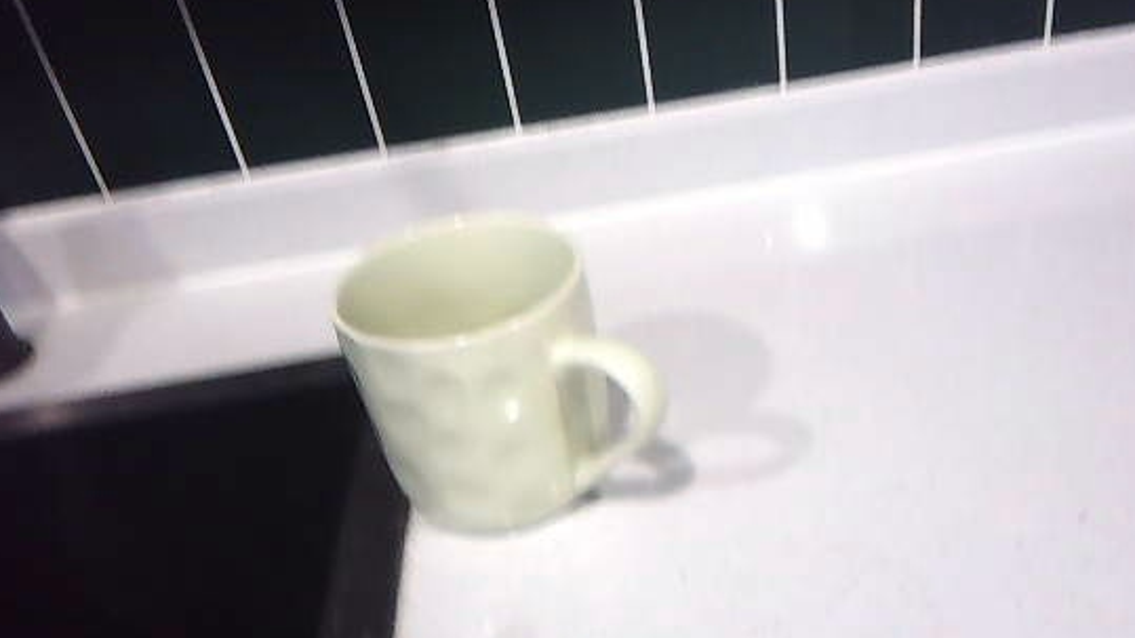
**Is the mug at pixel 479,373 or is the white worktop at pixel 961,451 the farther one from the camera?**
the white worktop

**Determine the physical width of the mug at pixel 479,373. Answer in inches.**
~3.4 in

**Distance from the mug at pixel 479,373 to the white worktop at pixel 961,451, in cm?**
~18.1 cm

